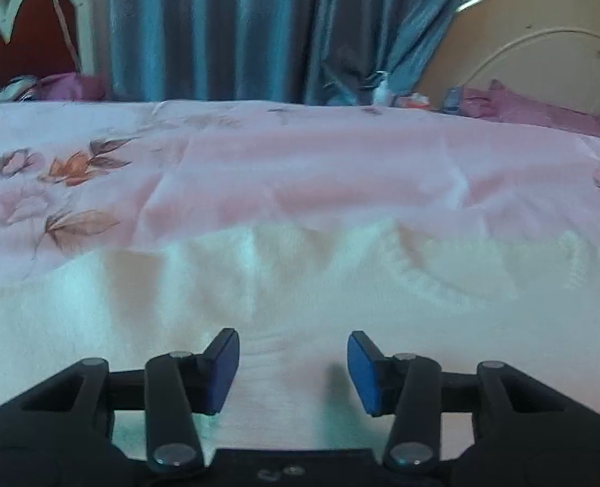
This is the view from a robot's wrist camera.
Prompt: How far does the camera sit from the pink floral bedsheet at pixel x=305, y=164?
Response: Maybe 31.6 cm.

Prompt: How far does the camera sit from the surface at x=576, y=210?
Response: Maybe 32.0 cm.

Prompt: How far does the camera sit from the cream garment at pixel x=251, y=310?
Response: Maybe 20.3 cm.

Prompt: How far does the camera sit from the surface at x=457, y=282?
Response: Maybe 23.2 cm.

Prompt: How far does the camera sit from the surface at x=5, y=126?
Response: Maybe 34.1 cm.

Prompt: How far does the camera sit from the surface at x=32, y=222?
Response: Maybe 22.5 cm.

